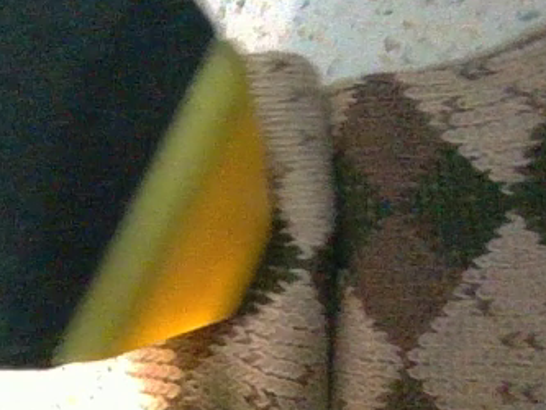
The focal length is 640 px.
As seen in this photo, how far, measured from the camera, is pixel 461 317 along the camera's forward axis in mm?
87

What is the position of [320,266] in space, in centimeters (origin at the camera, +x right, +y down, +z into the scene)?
(0.7, 0.9, 9.6)

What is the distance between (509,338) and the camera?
8.3cm

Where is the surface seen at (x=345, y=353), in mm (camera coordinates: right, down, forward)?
(10, 22, 96)

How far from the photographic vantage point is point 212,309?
0.082m

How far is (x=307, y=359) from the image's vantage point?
0.093 m

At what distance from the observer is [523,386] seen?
8.1 centimetres

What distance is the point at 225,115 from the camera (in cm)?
6.3

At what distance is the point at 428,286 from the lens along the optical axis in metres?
0.090

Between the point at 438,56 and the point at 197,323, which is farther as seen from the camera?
the point at 438,56

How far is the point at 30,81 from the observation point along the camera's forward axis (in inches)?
1.99

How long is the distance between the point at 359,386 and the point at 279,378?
0.012m

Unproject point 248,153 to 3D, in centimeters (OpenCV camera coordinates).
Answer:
(-0.3, -0.6, 7.0)

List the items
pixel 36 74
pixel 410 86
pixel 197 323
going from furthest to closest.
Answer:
pixel 410 86
pixel 197 323
pixel 36 74

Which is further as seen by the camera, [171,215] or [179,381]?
[179,381]

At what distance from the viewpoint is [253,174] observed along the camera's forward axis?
75 millimetres

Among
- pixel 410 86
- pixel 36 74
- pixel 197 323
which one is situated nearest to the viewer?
pixel 36 74

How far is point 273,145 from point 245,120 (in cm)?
3.3

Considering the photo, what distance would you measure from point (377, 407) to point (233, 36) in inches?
3.05

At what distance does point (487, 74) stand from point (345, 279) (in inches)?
1.37

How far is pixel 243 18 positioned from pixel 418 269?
65 mm
